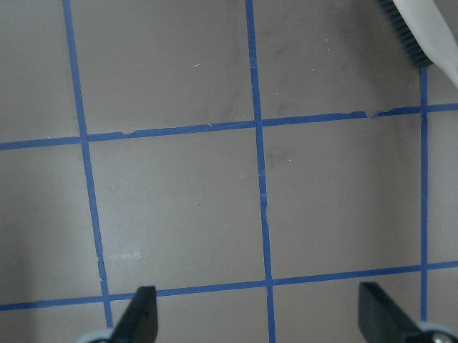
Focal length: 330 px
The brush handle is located 41 cm from the end effector's fingertips.
